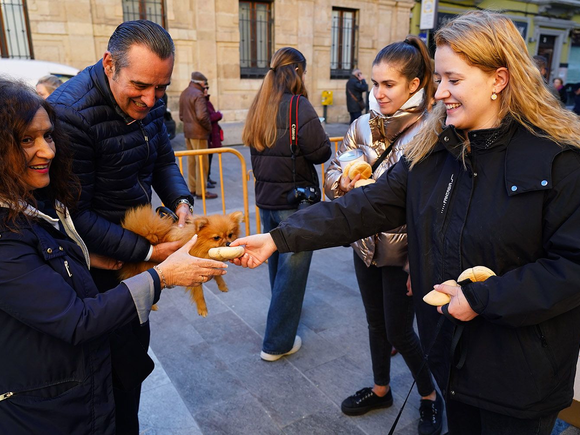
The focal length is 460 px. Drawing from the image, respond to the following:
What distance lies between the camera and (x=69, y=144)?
2036 mm

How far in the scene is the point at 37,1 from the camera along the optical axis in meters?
12.2

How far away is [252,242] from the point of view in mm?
2402

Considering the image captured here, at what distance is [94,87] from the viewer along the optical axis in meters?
2.35

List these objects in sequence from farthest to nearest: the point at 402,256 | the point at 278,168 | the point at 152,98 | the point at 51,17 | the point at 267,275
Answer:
the point at 51,17 → the point at 267,275 → the point at 278,168 → the point at 402,256 → the point at 152,98

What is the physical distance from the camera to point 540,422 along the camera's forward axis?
71.8 inches

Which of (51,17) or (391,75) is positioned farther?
(51,17)

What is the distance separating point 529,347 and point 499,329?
116 millimetres

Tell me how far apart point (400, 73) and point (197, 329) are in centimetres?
294

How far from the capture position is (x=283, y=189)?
13.2 feet

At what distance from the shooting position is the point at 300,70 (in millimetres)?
3988

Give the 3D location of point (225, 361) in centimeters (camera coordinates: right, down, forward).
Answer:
(-55, 122, 388)

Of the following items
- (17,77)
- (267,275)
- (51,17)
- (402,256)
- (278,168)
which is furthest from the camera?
(51,17)

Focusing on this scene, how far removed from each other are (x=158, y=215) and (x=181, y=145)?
1220 cm

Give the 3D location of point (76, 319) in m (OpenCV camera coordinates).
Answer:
(-0.76, 0.36, 1.62)

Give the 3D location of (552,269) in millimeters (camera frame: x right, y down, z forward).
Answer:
(919, 182, 1615)

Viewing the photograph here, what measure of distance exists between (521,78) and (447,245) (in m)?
0.71

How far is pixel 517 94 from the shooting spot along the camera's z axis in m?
1.78

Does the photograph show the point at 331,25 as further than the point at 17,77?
Yes

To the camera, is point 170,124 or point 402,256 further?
point 170,124

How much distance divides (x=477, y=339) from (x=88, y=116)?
2055 millimetres

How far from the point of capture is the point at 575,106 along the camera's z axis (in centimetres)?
1488

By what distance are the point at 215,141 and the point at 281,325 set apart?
22.6ft
